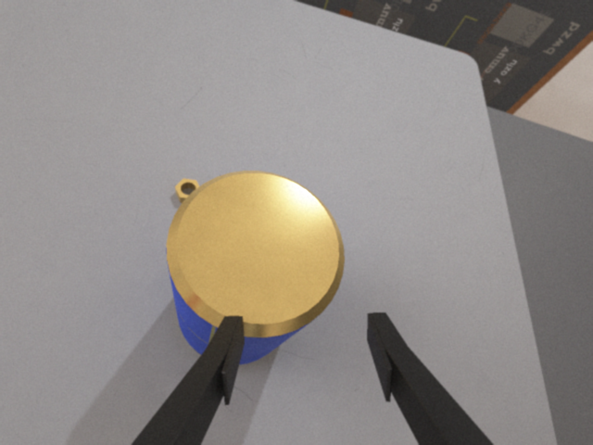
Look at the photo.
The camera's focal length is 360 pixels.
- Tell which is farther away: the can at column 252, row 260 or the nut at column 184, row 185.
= nut
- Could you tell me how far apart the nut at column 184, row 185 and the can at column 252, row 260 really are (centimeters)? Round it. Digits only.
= 15
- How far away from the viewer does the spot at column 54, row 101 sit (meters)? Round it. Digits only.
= 0.28
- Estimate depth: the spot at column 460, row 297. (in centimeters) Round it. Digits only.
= 29
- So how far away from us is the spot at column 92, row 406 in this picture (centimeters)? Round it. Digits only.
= 20
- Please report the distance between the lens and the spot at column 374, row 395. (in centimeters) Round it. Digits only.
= 24
